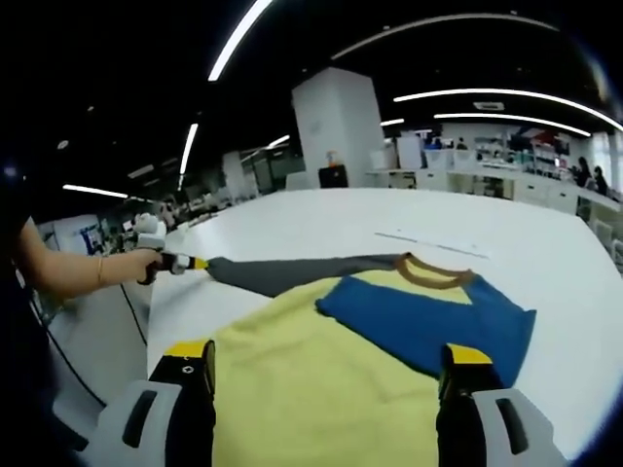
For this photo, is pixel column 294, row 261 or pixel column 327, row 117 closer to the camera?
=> pixel column 294, row 261
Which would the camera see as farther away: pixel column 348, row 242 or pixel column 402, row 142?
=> pixel column 402, row 142
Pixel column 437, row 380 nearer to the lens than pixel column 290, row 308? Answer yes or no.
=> Yes.
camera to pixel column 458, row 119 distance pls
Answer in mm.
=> 4257
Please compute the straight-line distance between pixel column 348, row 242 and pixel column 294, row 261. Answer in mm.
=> 136
